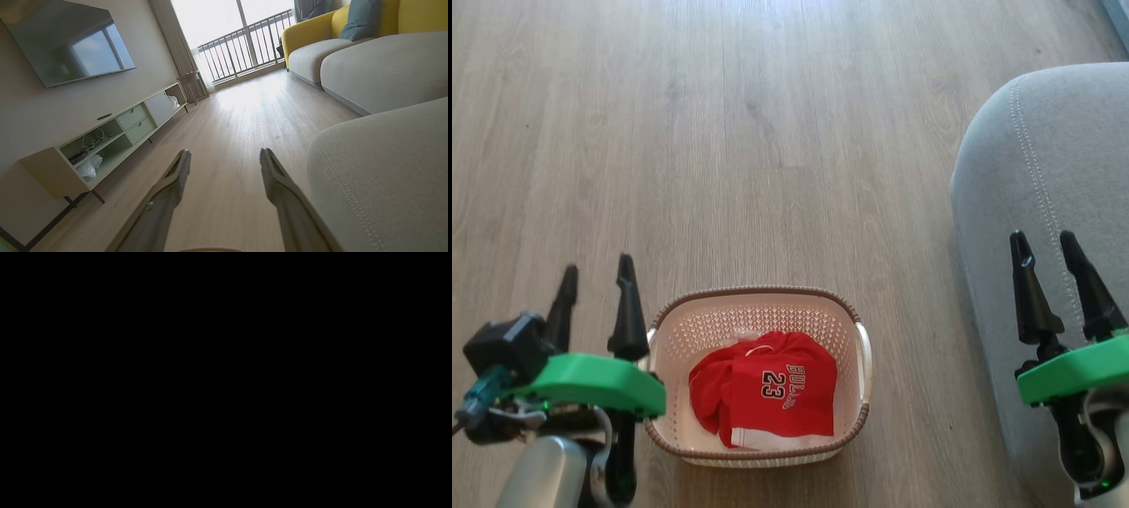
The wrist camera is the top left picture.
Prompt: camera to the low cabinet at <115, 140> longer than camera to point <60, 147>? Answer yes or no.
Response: yes

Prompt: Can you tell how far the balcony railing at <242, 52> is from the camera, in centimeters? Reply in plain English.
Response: The balcony railing at <242, 52> sits 354.7 cm from the camera.

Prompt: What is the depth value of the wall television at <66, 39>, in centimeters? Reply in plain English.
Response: The distance from the camera to the wall television at <66, 39> is 149.7 cm.

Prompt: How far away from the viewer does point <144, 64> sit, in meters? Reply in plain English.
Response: Point <144, 64> appears at a camera distance of 2.557 m.

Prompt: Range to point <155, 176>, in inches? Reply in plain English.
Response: Point <155, 176> is at a depth of 51.9 in.

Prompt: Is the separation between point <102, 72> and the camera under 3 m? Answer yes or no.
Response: yes

